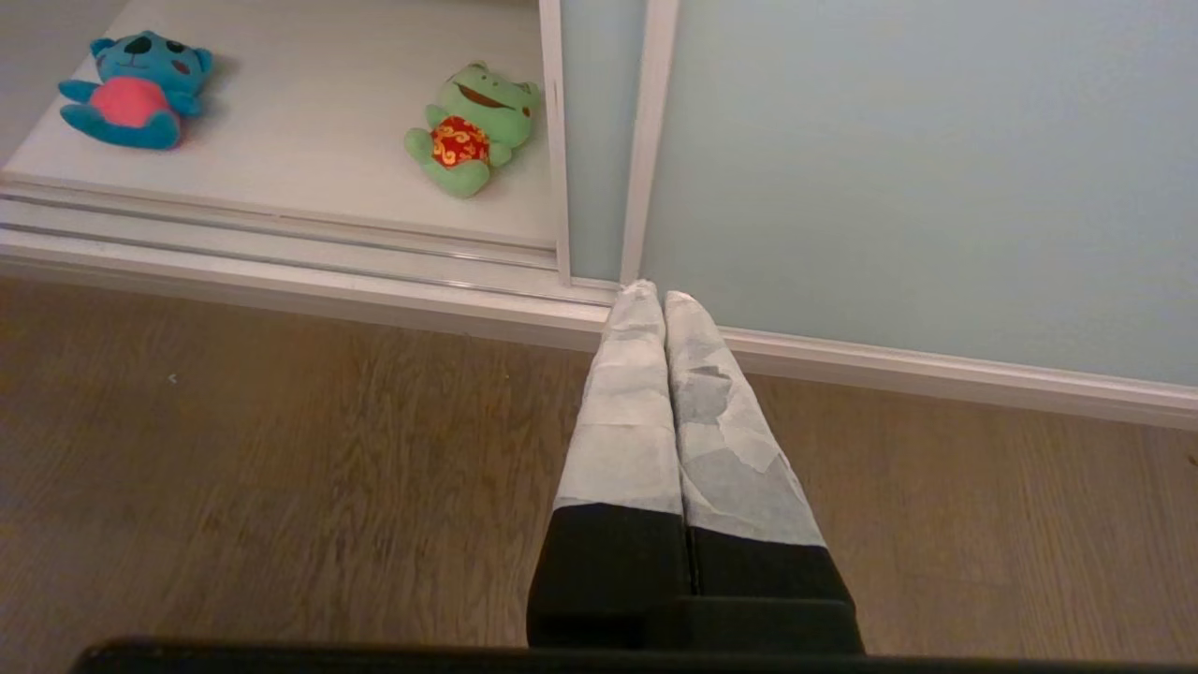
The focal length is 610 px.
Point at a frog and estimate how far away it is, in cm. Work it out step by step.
Location: (480, 113)
Edges: (431, 178), (510, 80)
Apparent size = sqrt((510 - 431)**2 + (178 - 80)**2) = 126 px
Actual size ~ 15.8 cm
Distance from the camera = focal length * actual size / apparent size = 610 * 15.8 / 126 = 76.5 cm
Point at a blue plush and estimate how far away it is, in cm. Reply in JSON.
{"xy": [126, 110], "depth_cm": 72.8}
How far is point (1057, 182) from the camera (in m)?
0.45
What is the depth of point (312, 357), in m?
0.75
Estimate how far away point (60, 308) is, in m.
0.77
